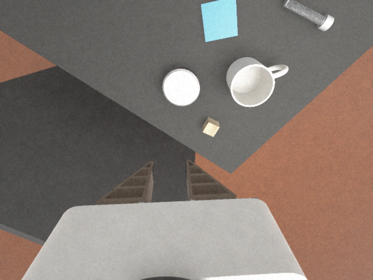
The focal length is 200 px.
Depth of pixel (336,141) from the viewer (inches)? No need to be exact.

53 inches

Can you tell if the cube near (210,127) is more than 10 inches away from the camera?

yes

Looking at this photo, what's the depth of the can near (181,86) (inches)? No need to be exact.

17 inches

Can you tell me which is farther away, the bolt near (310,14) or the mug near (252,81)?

the mug

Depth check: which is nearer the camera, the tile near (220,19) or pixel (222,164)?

the tile near (220,19)

